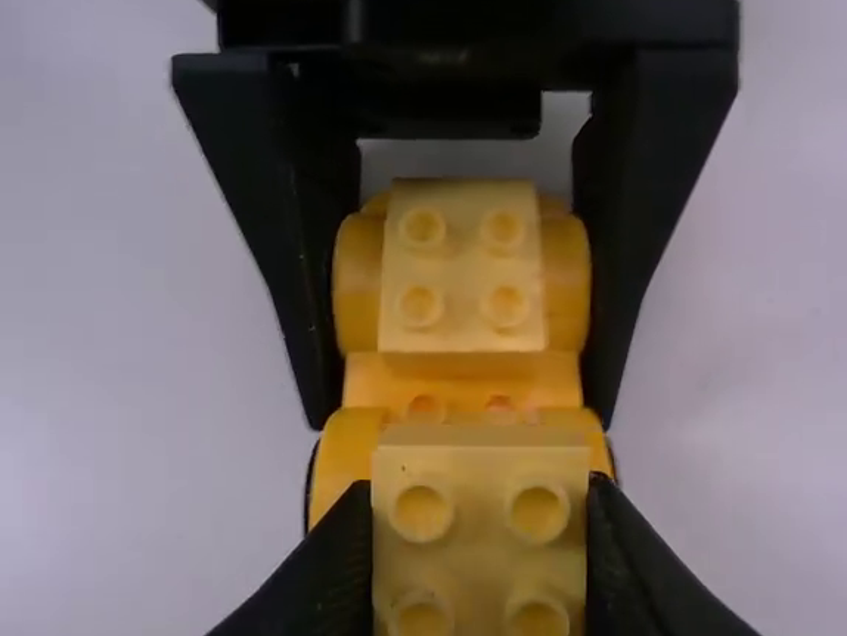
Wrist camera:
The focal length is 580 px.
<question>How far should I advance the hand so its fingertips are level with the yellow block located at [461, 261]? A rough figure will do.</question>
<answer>0.03 m</answer>
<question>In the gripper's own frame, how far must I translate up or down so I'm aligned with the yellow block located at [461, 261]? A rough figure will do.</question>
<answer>0.03 m up</answer>
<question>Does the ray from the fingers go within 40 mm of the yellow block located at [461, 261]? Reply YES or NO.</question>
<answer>YES</answer>
